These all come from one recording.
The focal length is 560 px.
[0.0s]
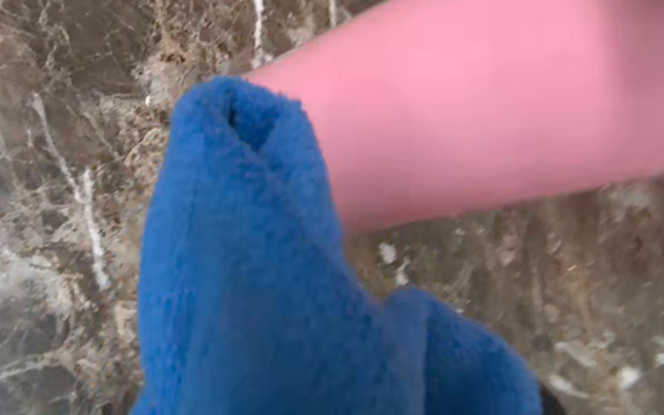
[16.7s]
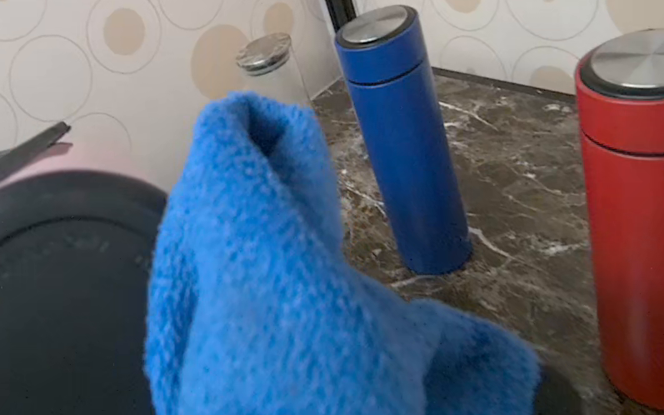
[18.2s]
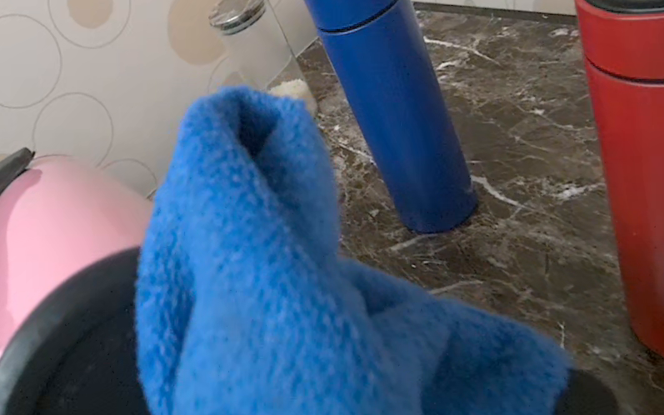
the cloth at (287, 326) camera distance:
7.6 cm
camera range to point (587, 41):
24.9 cm
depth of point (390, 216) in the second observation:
51.7 cm
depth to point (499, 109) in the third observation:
55.6 cm
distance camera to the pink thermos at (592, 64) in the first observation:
12.6 cm
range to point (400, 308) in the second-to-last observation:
9.3 cm
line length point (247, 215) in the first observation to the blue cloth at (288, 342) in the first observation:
1.7 cm
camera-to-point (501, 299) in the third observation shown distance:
42.9 cm
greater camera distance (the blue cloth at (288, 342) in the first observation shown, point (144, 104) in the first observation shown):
point (144, 104) in the first observation shown
